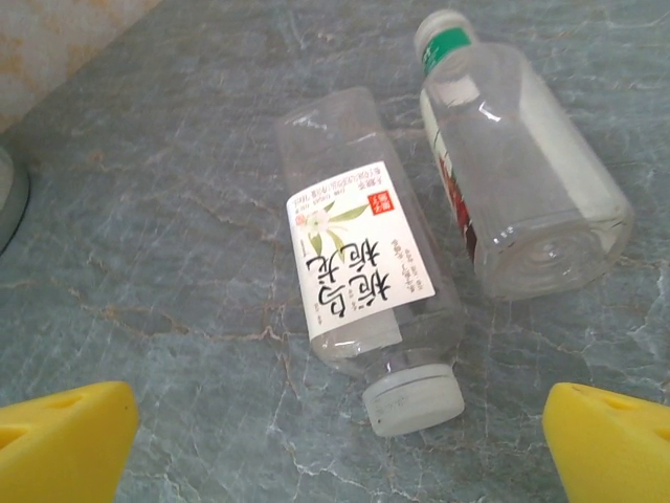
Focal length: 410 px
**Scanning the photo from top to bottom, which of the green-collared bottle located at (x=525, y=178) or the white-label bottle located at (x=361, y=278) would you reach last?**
the white-label bottle

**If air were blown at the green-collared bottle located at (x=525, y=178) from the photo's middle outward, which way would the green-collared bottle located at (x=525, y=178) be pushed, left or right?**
right

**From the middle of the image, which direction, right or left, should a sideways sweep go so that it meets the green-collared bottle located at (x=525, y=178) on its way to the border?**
right

